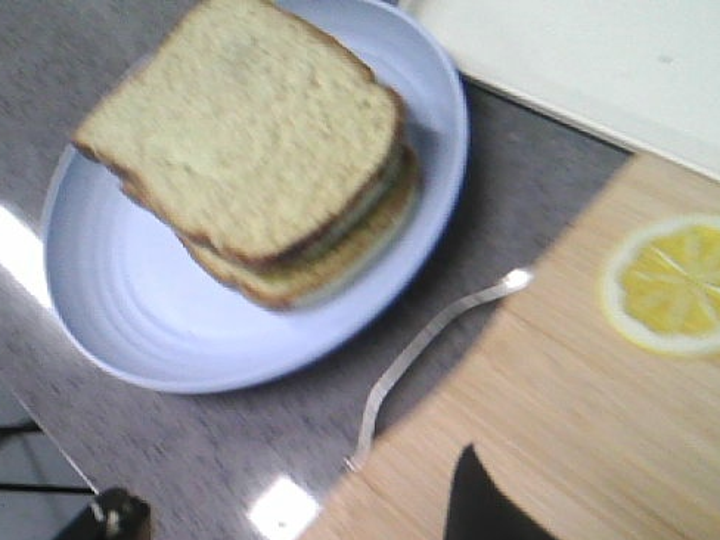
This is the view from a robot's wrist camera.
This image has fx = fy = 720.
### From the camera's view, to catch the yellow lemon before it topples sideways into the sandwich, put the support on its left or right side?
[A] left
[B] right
[A] left

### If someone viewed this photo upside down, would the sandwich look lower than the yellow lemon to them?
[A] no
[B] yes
[B] yes

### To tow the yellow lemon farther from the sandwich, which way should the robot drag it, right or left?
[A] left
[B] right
[B] right

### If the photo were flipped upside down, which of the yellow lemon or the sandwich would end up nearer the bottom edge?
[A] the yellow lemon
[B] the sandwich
[B] the sandwich

